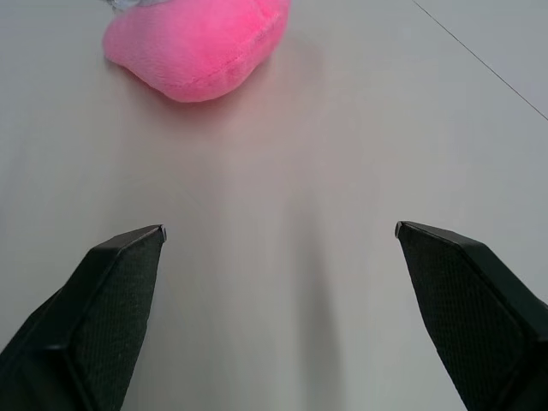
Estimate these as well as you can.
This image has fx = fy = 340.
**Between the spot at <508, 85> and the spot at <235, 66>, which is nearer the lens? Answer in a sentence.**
Looking at the spot at <235, 66> and the spot at <508, 85>, the camera sits closer to the spot at <235, 66>.

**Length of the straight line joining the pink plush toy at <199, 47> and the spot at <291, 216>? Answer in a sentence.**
A straight line from the pink plush toy at <199, 47> to the spot at <291, 216> would be 9.5 centimeters long.

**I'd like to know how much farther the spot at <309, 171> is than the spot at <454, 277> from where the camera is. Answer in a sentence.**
The distance from the camera to the spot at <309, 171> minus the distance to the spot at <454, 277> comes out to 12.1 centimeters.

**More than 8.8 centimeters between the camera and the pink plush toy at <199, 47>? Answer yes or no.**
Yes

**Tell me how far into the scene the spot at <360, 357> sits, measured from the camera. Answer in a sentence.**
In this image, the depth of the spot at <360, 357> is roughly 14.7 centimeters.

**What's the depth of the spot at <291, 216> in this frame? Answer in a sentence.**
The camera depth at the spot at <291, 216> is 17.9 centimeters.

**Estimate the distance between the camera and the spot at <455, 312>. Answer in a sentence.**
The camera is separated from the spot at <455, 312> by 7.2 centimeters.

